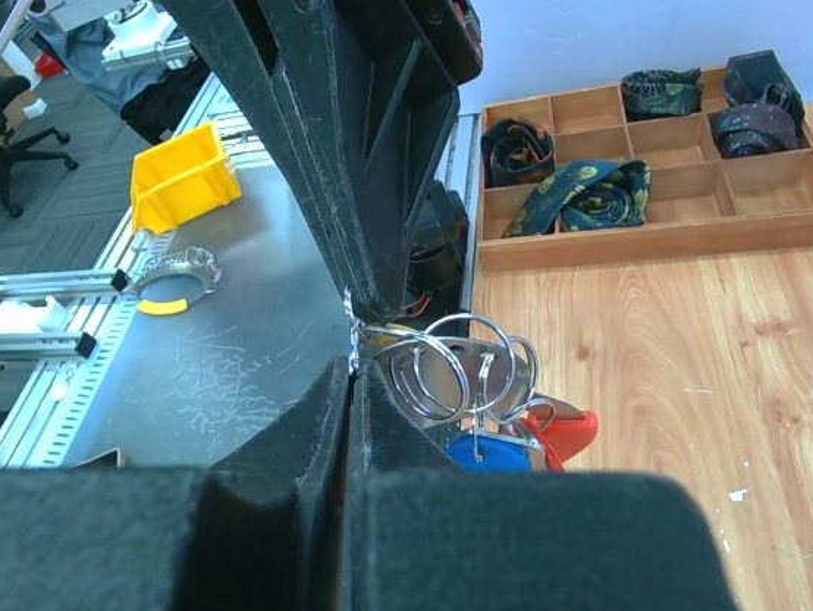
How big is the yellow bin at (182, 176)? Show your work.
Physical span ≈ 16.1 cm
Edges: (132, 202), (228, 158)
Span in pixels = sqrt((228 - 132)^2 + (202 - 158)^2) = 106 px
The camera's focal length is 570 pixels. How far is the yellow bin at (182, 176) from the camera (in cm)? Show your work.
Distance from the camera = focal length * physical span / span in pixels = 570 * 16.1 / 106 = 86.6 cm
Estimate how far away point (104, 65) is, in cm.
141.6
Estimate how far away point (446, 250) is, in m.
0.600
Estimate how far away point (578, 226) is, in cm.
60.8
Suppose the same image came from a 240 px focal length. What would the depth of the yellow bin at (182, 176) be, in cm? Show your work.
Distance from the camera = focal length * physical span / span in pixels = 240 * 16.1 / 106 = 36.5 cm
